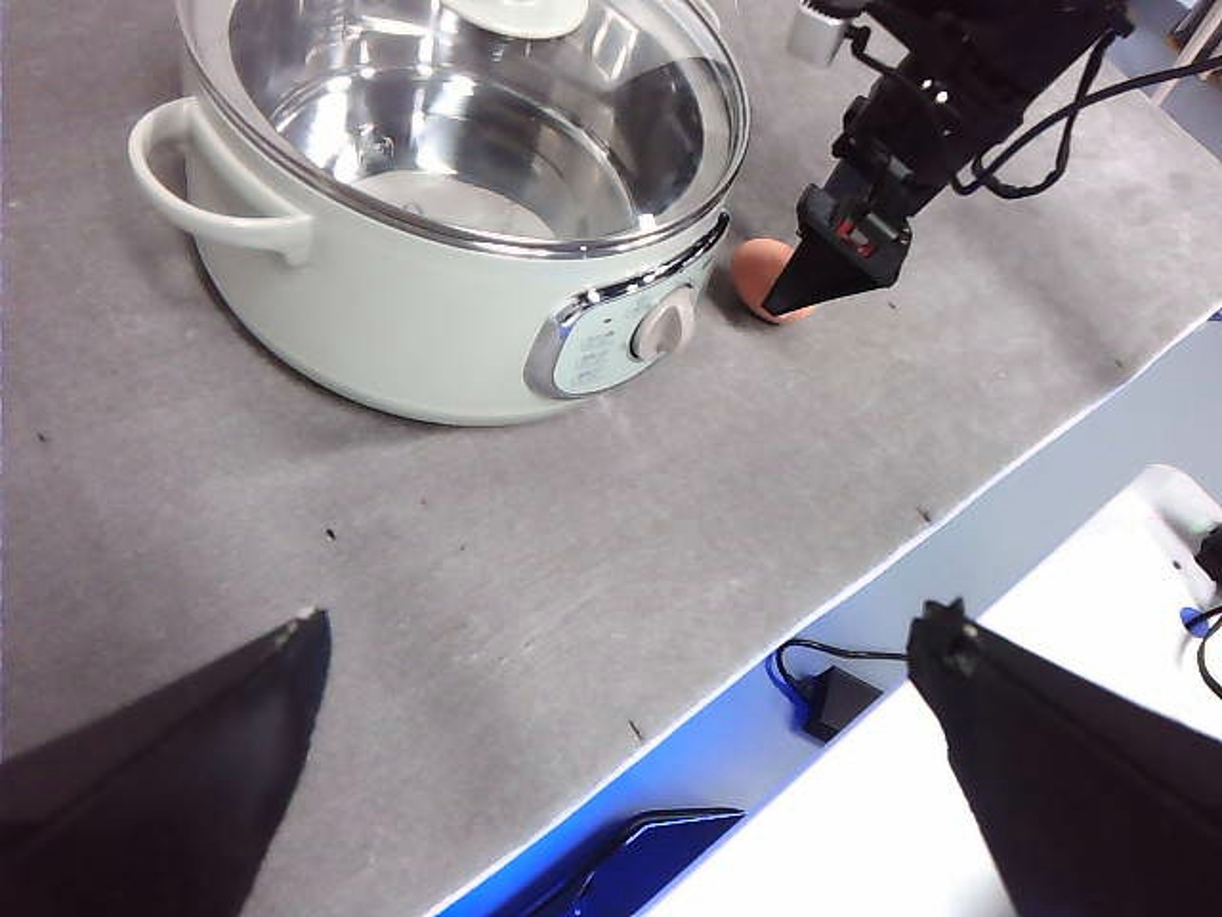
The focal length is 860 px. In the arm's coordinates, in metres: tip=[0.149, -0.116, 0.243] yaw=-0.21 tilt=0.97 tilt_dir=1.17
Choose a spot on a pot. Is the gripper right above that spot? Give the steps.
Pot: at (506, 148)
Where the gripper would land: (449, 878)
Error right in the picture ≈ -0.014 m (measured in the arm's xy plane; from this camera angle, the point appears right of the landing spot)
Error up in the picture ≈ 0.365 m
Picture right, in the arm's axes = (cos(yaw), sin(yaw)) = (cos(-0.21), sin(-0.21)) = (0.978, -0.208)
Picture up, in the arm's axes = (-sin(yaw), cos(yaw)) = (0.208, 0.978)
Move = error right * picture right + error up * picture up = -0.014 * (0.978, -0.208) + 0.365 * (0.208, 0.978) = (0.062, 0.360) m
Goal = tip + move = (0.149, -0.116) + (0.062, 0.360) = (0.211, 0.244) m
Distance to move = sqrt(0.062^2 + 0.360^2) = 0.365 m
Lined up (within 0.02 m)? 0.365 >= 0.02, so no
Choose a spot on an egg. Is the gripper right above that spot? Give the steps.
Egg: at (760, 258)
Where the gripper would land: (449, 878)
Error right in the picture ≈ 0.146 m
Error up in the picture ≈ 0.343 m
Picture right, in the arm's axes = (cos(yaw), sin(yaw)) = (cos(-0.21), sin(-0.21)) = (0.978, -0.208)
Picture up, in the arm's axes = (-sin(yaw), cos(yaw)) = (0.208, 0.978)
Move = error right * picture right + error up * picture up = 0.146 * (0.978, -0.208) + 0.343 * (0.208, 0.978) = (0.214, 0.305) m
Goal = tip + move = (0.149, -0.116) + (0.214, 0.305) = (0.363, 0.189) m
Distance to move = sqrt(0.214^2 + 0.305^2) = 0.373 m
Lined up (within 0.02 m)? 0.373 >= 0.02, so no
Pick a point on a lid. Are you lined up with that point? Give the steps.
Lid: at (583, 142)
Where the gripper would land: (449, 878)
Error right in the picture ≈ 0.027 m
Error up in the picture ≈ 0.365 m
Picture right, in the arm's axes = (cos(yaw), sin(yaw)) = (cos(-0.21), sin(-0.21)) = (0.978, -0.208)
Picture up, in the arm's axes = (-sin(yaw), cos(yaw)) = (0.208, 0.978)
Move = error right * picture right + error up * picture up = 0.027 * (0.978, -0.208) + 0.365 * (0.208, 0.978) = (0.102, 0.351) m
Goal = tip + move = (0.149, -0.116) + (0.102, 0.351) = (0.251, 0.235) m
Distance to move = sqrt(0.102^2 + 0.351^2) = 0.366 m
Lined up (within 0.02 m)? 0.366 >= 0.02, so no
